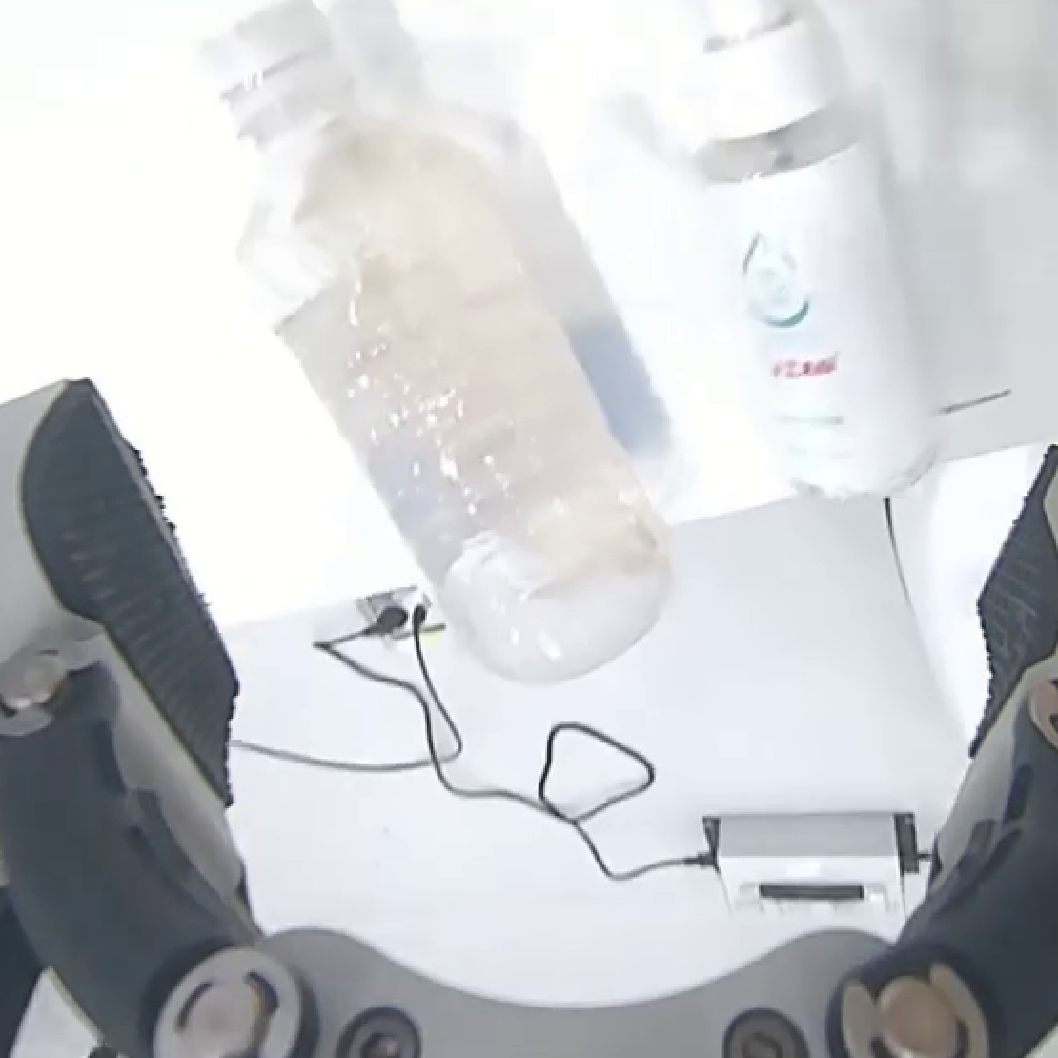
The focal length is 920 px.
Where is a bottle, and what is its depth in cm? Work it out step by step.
Location: (797, 183)
Opposite edges: (721, 220), (884, 172)
Apparent span = √((884 - 721)² + (220 - 172)²) = 170 px
Real span ≈ 3.7 cm
Distance from the camera = focal length · real span / apparent span = 920 · 3.7 / 170 = 20.0 cm
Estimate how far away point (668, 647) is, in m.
1.157
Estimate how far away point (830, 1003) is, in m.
0.062
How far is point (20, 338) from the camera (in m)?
0.300
